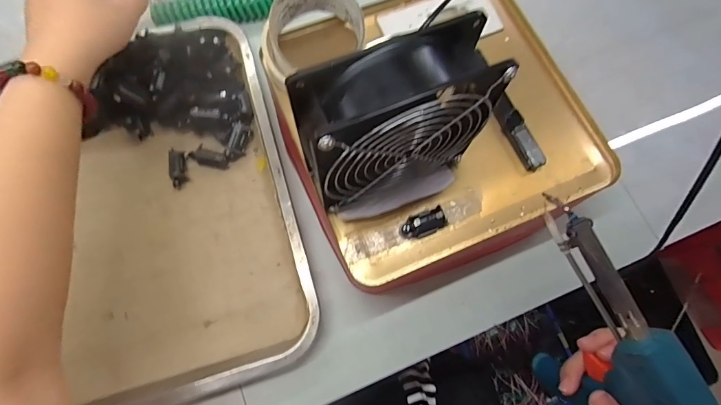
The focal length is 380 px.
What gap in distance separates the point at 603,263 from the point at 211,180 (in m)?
0.33

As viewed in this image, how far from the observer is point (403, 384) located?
0.46 metres

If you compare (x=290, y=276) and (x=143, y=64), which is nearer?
(x=290, y=276)

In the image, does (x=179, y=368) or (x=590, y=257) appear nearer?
(x=590, y=257)

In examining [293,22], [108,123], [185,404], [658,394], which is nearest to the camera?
[658,394]

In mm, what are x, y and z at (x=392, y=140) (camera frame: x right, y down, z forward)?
(19, -36, 227)

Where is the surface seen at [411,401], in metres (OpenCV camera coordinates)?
(0.061, 0.239, 0.452)

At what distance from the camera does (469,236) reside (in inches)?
11.62

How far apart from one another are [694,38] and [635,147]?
0.37 metres

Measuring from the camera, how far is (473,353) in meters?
0.95

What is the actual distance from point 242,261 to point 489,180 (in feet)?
0.74

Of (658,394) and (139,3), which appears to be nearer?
(658,394)

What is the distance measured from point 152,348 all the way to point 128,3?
28.5cm

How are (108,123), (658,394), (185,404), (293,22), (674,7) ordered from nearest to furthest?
1. (658,394)
2. (185,404)
3. (293,22)
4. (108,123)
5. (674,7)

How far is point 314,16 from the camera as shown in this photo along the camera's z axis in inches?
13.69

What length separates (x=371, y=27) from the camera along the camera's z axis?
355mm

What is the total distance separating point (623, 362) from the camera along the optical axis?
9.28 inches

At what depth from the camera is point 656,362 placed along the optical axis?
218 mm

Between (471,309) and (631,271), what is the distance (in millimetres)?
913

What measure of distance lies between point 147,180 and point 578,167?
0.38 meters

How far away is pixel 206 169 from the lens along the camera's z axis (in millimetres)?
373

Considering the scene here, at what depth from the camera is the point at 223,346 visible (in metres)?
0.32

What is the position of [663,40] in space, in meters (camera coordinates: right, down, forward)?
(0.540, -0.287, 0.682)
